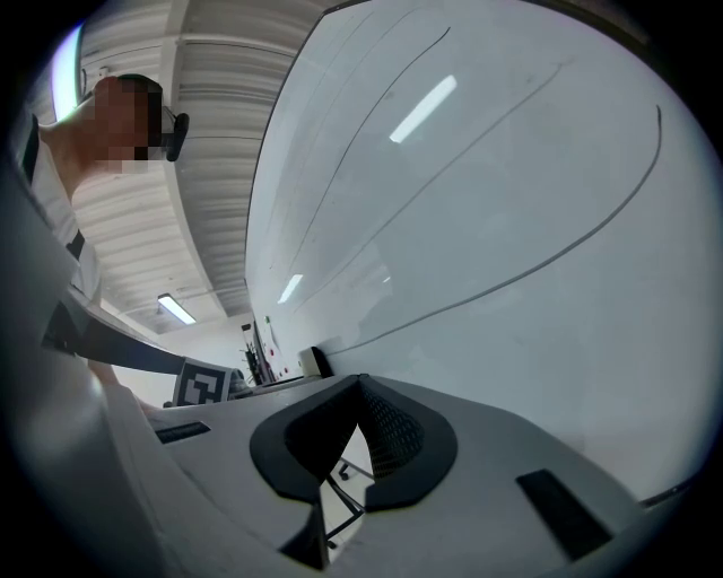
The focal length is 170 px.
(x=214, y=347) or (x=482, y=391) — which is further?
(x=214, y=347)

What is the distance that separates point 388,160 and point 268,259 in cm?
44.1

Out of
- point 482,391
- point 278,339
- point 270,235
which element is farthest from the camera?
point 278,339

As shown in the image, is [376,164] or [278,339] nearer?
[376,164]

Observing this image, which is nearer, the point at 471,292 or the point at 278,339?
the point at 471,292

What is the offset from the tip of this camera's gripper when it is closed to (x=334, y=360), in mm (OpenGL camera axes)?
(-34, -56, -142)

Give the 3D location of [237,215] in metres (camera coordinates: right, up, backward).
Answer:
(-1.577, 0.956, -1.782)

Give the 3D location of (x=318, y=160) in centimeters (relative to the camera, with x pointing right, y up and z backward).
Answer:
(-6.0, 17.6, -19.6)

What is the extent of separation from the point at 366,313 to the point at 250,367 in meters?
2.419

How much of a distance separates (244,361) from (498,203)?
14.275 ft

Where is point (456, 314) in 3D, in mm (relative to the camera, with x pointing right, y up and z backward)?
(64, -16, -106)

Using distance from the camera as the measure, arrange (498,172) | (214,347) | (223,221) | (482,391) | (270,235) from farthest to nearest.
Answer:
(214,347)
(223,221)
(270,235)
(482,391)
(498,172)

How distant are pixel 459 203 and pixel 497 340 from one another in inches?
3.49

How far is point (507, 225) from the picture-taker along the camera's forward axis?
7.4 cm

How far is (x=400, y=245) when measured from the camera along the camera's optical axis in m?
0.131

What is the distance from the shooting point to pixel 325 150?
0.591ft

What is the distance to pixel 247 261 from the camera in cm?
80.2

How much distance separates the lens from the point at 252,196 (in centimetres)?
55.0

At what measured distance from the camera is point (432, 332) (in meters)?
0.122

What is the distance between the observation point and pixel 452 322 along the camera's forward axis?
109 millimetres

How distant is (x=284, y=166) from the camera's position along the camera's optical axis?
0.933 feet

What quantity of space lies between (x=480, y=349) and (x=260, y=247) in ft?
2.028

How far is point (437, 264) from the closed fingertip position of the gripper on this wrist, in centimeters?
9.2

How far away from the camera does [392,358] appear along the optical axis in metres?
0.157

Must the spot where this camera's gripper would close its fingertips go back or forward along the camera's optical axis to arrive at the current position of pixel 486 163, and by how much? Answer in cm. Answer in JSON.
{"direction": "back", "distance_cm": 3.4}

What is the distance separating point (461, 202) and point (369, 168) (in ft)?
0.302

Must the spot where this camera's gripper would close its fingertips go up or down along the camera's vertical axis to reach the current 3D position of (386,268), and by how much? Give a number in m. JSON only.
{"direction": "up", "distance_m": 0.072}
